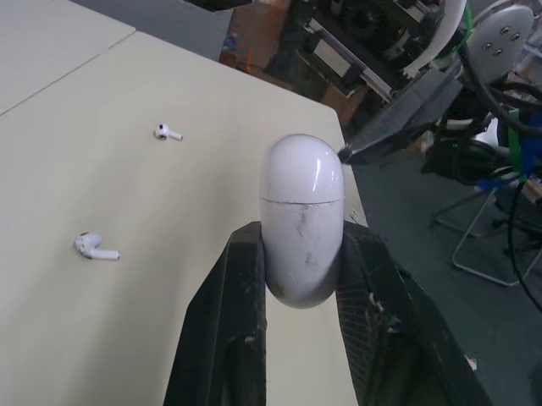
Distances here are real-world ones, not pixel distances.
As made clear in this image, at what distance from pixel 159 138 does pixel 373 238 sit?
1.001 feet

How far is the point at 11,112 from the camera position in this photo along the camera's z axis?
11.53 inches

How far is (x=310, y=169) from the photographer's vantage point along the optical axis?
7.7cm

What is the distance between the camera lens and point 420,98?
121 millimetres

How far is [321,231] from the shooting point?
0.08m

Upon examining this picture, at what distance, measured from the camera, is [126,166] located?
289 mm

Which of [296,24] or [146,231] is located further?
[146,231]

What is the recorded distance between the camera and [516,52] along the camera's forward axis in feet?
0.66

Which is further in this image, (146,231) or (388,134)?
(146,231)

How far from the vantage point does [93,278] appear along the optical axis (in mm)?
199

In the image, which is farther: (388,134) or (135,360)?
(135,360)

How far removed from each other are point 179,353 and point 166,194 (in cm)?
23.4

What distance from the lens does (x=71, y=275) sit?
0.644 feet

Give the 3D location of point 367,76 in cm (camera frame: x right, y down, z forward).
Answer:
(4.2, -5.8, 15.1)

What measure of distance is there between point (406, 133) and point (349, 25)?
0.07m

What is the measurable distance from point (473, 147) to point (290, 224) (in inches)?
9.84

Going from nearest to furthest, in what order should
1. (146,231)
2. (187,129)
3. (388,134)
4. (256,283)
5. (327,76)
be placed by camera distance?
(256,283)
(388,134)
(327,76)
(146,231)
(187,129)

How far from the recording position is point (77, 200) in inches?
9.45

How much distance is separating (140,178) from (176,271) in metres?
0.10

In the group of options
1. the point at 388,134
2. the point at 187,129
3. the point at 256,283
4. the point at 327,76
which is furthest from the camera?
the point at 187,129

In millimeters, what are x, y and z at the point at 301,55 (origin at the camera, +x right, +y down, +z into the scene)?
(12, -71, 158)

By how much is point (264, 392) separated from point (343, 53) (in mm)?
140

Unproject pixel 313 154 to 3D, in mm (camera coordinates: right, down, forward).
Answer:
(9, -12, 79)
